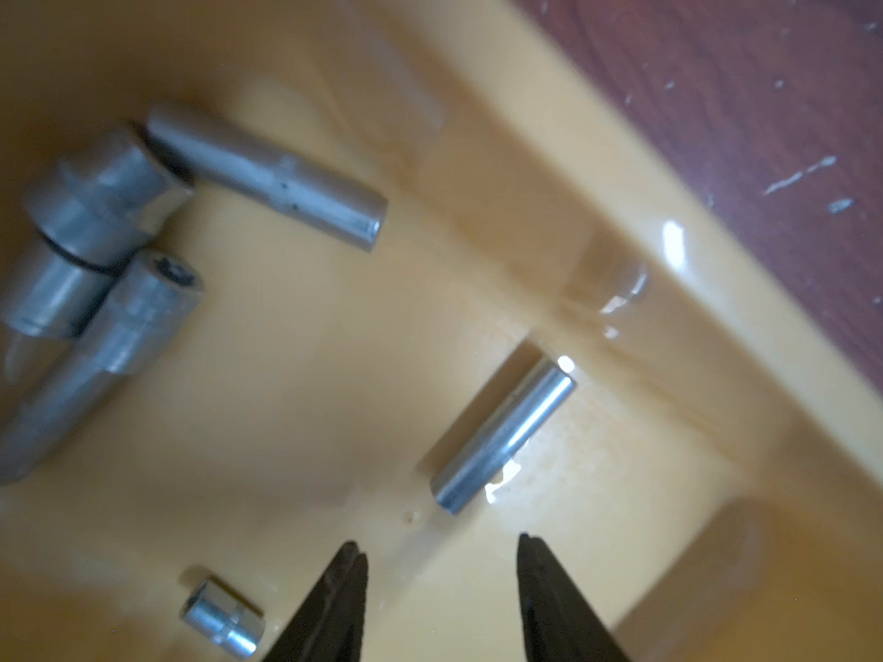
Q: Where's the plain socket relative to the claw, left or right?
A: Looks like right.
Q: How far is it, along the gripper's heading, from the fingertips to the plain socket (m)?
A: 0.018 metres from the fingertips.
